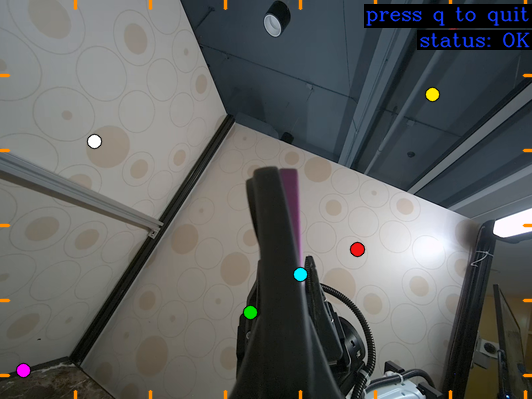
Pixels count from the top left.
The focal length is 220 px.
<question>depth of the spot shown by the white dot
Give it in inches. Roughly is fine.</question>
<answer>22 in</answer>
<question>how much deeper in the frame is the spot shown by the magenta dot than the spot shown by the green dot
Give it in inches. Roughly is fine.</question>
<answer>15 in</answer>
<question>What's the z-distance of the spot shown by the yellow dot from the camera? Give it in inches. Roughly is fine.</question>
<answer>92 in</answer>
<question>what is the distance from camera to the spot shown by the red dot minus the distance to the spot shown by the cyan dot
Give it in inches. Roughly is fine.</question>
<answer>27 in</answer>
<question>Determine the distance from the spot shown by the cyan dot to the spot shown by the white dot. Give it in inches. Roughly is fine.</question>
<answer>26 in</answer>
